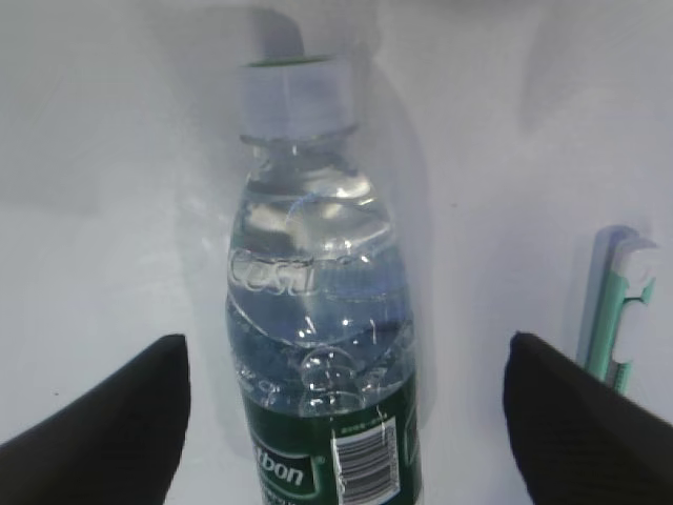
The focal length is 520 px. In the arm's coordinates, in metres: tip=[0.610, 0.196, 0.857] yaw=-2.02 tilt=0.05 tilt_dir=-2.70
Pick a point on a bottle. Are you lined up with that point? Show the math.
Bottle: pixel (321, 323)
Going straight down, the gripper lands at: (342, 317)
Gap right in the picture: about -0.006 m
Gap up in the picture: about -0.002 m
Picture right, in the arm's axes = (cos(yaw), sin(yaw)) = (cos(-2.02), sin(-2.02)) = (-0.434, -0.901)
Picture up, in the arm's axes = (-sin(yaw), cos(yaw)) = (0.901, -0.434)
Move = gap right * picture right + gap up * picture up = -0.006 * (-0.434, -0.901) + (-0.002) * (0.901, -0.434) = (0.001, 0.006) m
Target = tip + move = (0.610, 0.196) + (0.001, 0.006) = (0.611, 0.202) m
Distance to move = sqrt(0.001^2 + 0.006^2) = 0.006 m
Lined up (within 0.02 m)? 0.006 < 0.02, so yes
